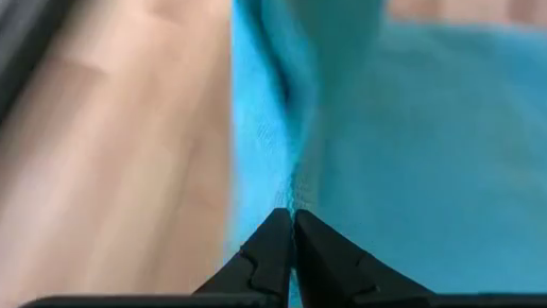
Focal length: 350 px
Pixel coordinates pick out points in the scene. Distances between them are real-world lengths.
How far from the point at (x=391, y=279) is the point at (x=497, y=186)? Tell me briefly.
About 18.5 centimetres, straight-line.
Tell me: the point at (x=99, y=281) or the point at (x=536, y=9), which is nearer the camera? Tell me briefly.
Going with the point at (x=99, y=281).
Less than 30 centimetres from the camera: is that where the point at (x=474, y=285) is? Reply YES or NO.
YES.
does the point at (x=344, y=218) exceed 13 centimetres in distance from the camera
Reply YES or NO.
YES.
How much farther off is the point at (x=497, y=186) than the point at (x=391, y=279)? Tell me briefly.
by 14.7 centimetres
